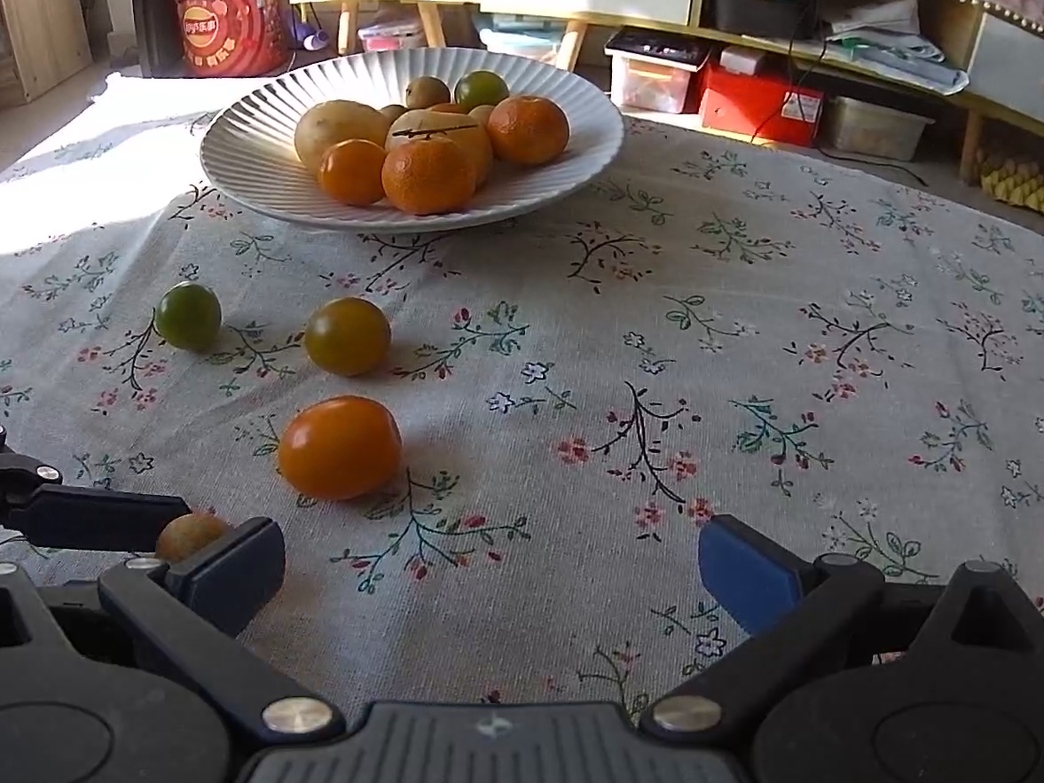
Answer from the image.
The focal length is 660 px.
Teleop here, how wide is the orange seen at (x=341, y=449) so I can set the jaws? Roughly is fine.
4 centimetres

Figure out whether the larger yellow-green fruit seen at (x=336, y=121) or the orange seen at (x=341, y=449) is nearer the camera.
the orange

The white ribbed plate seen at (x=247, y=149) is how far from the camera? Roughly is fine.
30 centimetres

